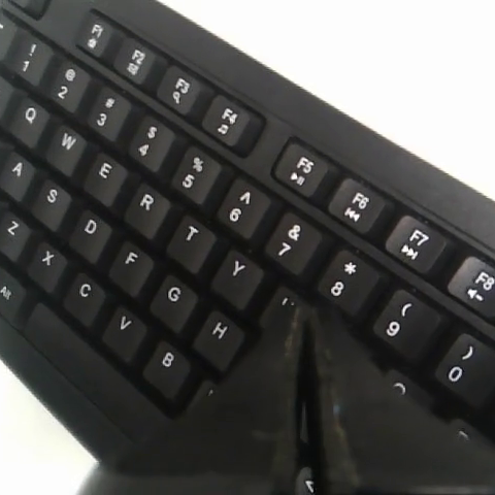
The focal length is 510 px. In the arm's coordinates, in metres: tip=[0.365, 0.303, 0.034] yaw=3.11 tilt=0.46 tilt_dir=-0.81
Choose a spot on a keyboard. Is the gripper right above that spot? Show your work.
Keyboard: at (168, 196)
Where the gripper would land: (332, 342)
Offset right in the image ≈ -0.056 m
Offset up in the image ≈ 0.040 m
Image right, in the arm's axes = (cos(yaw), sin(yaw)) = (cos(3.11), sin(3.11)) = (-1.000, 0.032)
Image up, in the arm's axes = (-sin(yaw), cos(yaw)) = (-0.032, -1.000)
Move = offset right · image right + offset up · image up = -0.056 · (-1.000, 0.032) + 0.040 · (-0.032, -1.000) = (0.055, -0.042) m
Target = tip + move = (0.365, 0.303) + (0.055, -0.042) = (0.420, 0.261) m
Distance to move = √(0.055² + (-0.042)²) = 0.069 m
Lined up (within 0.02 m)? 0.069 ≥ 0.02, so no
